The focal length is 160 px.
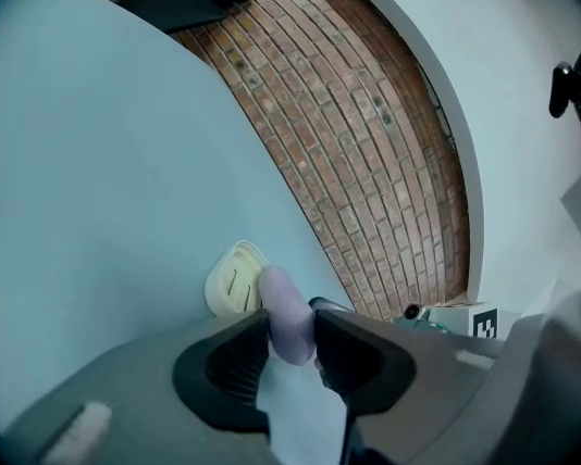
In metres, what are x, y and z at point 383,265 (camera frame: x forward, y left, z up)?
(0.674, -0.418, -0.150)

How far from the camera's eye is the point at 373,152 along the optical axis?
510 mm

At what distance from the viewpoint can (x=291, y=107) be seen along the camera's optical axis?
47.8cm

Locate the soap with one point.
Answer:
(281, 293)

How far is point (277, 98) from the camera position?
468 millimetres

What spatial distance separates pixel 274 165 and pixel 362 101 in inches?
15.13

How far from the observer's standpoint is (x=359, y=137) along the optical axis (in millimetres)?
496

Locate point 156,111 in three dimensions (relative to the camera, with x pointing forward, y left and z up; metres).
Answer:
(0.125, 0.149, 0.135)

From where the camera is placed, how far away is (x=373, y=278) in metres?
0.704

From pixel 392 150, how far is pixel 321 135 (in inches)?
10.31

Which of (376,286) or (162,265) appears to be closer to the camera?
(162,265)

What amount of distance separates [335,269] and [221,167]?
628mm

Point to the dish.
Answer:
(230, 280)

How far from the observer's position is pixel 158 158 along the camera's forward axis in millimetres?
116

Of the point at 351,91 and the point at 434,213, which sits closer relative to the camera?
the point at 351,91

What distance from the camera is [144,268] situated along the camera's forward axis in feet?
0.256

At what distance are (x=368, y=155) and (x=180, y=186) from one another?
23.04 inches

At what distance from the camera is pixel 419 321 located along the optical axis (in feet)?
0.419

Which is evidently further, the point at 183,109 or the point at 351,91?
the point at 351,91
